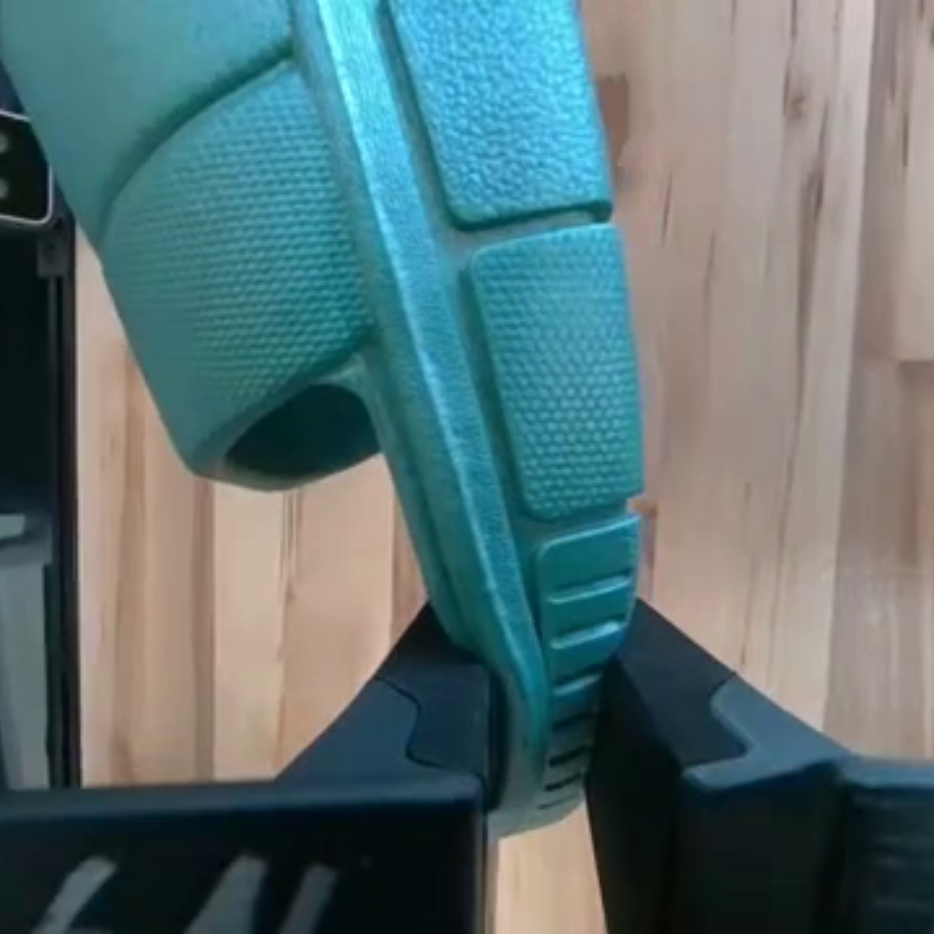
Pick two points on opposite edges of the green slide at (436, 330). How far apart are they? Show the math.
Actual size ≈ 4.8 cm
Endpoints: (179, 448), (618, 248)
Size in the image = √((618 − 179)² + (448 − 248)²) = 482 px
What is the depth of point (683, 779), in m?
0.063
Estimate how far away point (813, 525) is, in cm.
19.7
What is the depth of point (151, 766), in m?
0.349
